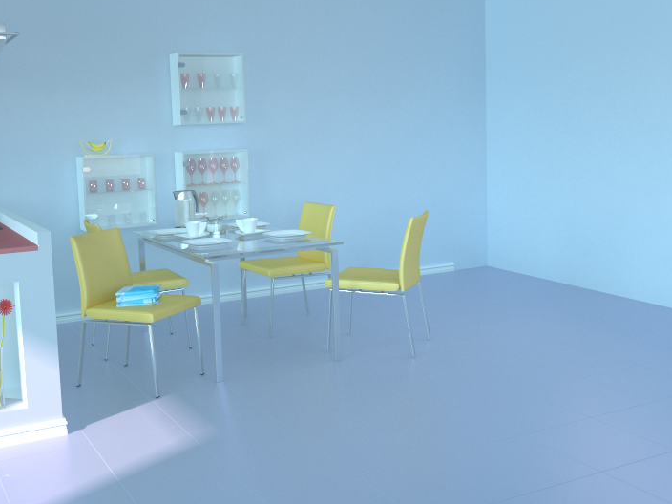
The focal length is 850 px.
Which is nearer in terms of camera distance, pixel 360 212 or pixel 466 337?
pixel 466 337

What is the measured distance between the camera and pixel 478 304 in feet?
17.8

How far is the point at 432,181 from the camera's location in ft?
21.2

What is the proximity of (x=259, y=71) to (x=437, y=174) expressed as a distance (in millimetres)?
1653

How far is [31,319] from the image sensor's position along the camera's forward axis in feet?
10.4

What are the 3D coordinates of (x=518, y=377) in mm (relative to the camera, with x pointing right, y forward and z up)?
(825, 3909, -566)

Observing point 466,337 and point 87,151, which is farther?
point 87,151

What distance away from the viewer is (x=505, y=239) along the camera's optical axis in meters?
6.57

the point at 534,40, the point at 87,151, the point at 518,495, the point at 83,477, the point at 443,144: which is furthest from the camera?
the point at 443,144

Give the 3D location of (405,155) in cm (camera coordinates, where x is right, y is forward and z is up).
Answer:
(51, 630, 72)

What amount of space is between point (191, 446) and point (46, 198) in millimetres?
2484

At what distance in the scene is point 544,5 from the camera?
591cm

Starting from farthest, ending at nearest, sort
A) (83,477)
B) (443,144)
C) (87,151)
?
(443,144) > (87,151) > (83,477)

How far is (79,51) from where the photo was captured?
5034 millimetres

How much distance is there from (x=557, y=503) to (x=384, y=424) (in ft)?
2.80

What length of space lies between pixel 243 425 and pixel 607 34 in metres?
3.59

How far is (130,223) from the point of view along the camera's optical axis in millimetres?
5163

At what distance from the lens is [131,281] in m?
4.11

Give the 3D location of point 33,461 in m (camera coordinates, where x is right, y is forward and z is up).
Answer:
(-1.09, 3.03, -0.75)

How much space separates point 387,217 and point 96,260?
281 cm

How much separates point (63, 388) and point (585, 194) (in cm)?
362

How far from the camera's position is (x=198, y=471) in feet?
9.61

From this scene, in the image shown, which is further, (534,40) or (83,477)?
(534,40)
